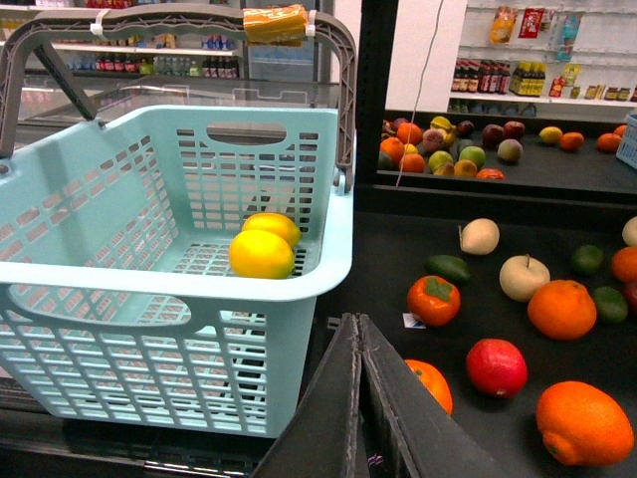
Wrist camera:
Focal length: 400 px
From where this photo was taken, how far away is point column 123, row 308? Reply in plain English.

That's 441 millimetres.

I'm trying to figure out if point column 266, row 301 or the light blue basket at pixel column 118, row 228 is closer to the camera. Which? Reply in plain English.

Point column 266, row 301, it seems.

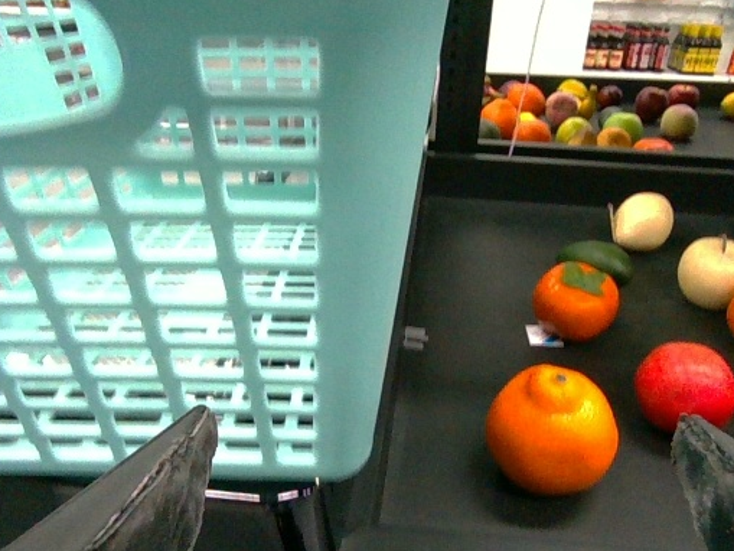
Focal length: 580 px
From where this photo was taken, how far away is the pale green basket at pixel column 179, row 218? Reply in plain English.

That's 154 millimetres.

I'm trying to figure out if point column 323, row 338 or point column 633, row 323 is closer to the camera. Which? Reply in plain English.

Point column 323, row 338, it seems.

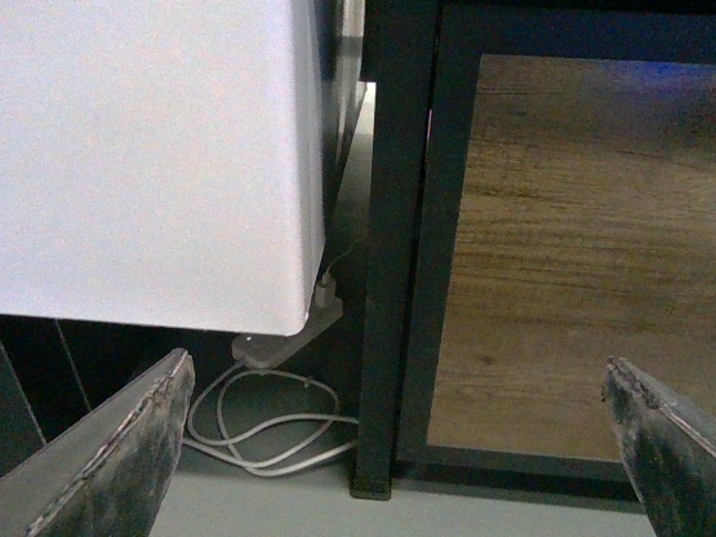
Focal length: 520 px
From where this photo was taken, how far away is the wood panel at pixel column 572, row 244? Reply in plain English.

That's 440 millimetres.

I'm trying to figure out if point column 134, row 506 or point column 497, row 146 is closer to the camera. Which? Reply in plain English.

Point column 134, row 506, it seems.

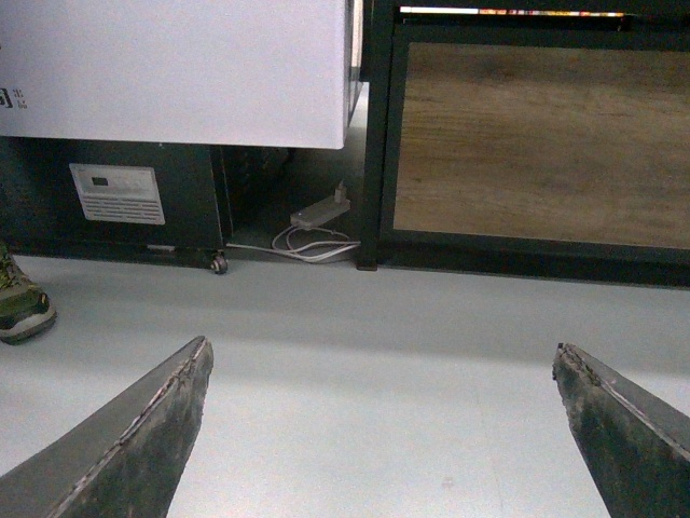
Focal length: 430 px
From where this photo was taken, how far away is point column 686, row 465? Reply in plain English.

That's 66 millimetres.

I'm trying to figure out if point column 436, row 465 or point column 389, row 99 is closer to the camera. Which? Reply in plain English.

Point column 436, row 465, it seems.

